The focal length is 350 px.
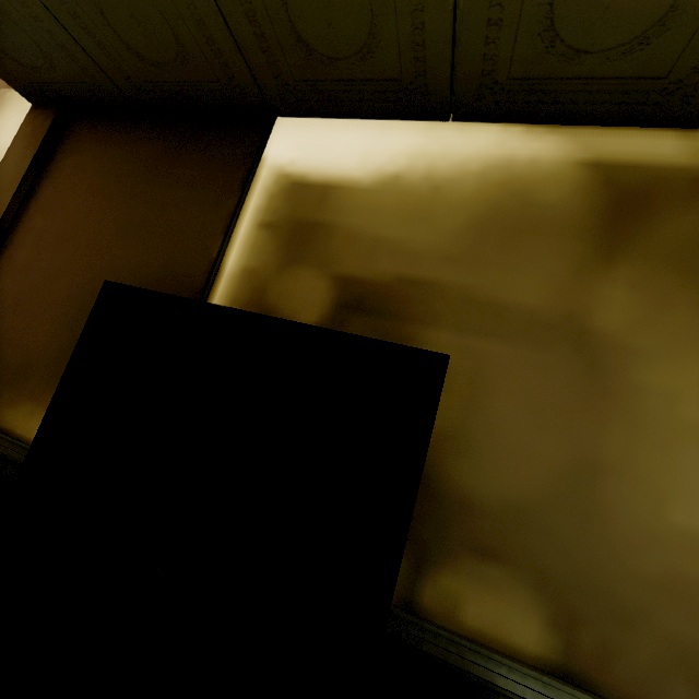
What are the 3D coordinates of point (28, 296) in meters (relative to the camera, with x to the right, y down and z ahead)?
(-1.93, -0.32, 2.11)

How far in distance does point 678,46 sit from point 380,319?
1.38m

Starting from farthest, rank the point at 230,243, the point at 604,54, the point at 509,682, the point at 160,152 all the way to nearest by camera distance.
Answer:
the point at 160,152, the point at 230,243, the point at 604,54, the point at 509,682

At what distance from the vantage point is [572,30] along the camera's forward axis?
4.05 feet

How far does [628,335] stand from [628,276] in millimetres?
239

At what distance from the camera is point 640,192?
1.42 metres

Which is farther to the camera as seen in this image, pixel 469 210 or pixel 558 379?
pixel 469 210

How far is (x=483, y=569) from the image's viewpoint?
48.0 inches

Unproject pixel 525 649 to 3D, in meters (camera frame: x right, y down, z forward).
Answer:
(0.57, 0.97, 1.14)

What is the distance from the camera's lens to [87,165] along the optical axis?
229 centimetres

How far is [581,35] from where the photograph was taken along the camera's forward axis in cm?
124

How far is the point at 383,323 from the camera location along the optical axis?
1.53 meters

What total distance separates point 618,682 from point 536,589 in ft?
1.00

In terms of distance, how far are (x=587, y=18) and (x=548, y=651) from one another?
2107mm

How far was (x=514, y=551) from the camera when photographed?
1.21m

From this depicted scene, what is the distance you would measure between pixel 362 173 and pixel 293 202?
0.38m

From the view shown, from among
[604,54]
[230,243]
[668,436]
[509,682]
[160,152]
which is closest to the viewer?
[509,682]

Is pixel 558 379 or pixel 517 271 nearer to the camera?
pixel 558 379

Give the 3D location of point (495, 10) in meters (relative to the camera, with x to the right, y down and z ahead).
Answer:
(0.52, -1.21, 1.24)

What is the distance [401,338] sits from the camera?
150 cm

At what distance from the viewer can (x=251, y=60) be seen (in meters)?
1.70

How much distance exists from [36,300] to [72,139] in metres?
1.20
